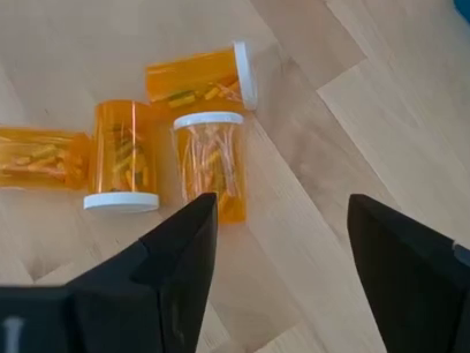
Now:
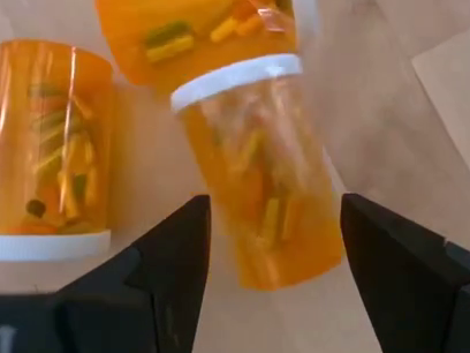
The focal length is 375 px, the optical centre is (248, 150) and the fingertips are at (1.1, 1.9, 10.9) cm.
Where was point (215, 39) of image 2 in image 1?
[207, 98]
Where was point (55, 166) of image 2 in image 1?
[125, 168]
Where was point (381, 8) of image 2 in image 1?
[298, 64]
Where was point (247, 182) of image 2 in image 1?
[213, 168]
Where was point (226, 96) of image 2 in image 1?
[201, 126]
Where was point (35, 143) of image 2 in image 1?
[114, 156]
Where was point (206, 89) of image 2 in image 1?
[191, 121]
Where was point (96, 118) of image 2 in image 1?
[145, 140]
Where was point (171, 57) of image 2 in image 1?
[181, 106]
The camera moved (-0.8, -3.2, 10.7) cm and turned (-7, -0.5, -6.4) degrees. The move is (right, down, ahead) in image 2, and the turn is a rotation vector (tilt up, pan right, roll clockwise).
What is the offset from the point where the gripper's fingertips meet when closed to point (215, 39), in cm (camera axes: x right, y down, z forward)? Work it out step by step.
Same point in image 1: (207, 98)
Lens distortion: small
With the camera's turn undone = (207, 98) rotated by (7, 0.5, 6.4) degrees = (218, 46)
Parallax in y = 46 − 39 = 7 px, too small to triangulate
Estimated depth ≈ 12.0 cm
Right of the camera = (x − centre x) × depth ÷ focal length = (215 − 248) × 12.0 ÷ 375 = -1.1 cm
Down from the camera = (y − centre y) × depth ÷ focal length = (39 − 150) × 12.0 ÷ 375 = -3.6 cm
From the fingertips = (right, down, depth) − fingertips = (-1.1, -3.6, 12.0) − (1.1, 1.9, 10.9) = (-2.2, -5.5, 1.1) cm
Between the fingers? no
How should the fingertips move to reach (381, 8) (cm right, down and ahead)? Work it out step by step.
Same point in image 1: (298, 64)
Lens distortion: small
With the camera's turn undone = (298, 64) rotated by (7, 0.5, 6.4) degrees = (315, 21)
Parallax in x = 315 − 381 = -66 px
Pixels from centre = 315 − 248 = 67 px
Depth = (focal length × move right − pixels from centre × move ahead) ÷ parallax = (375 × (-0.8) − 67 × 10.7) ÷ (-66) = (-300 − 716.9) ÷ (-66) = -1016.9 ÷ (-66) = 15.4 cm
Right of the camera = (x − centre x) × depth ÷ focal length = (381 − 248) × 15.4 ÷ 375 = 5.5 cm
Down from the camera = (y − centre y) × depth ÷ focal length = (8 − 150) × 15.4 ÷ 375 = -5.8 cm
From the fingertips = (right, down, depth) − fingertips = (5.5, -5.8, 15.4) − (1.1, 1.9, 10.9) = (4.4, -7.7, 4.5) cm
Between the fingers? no
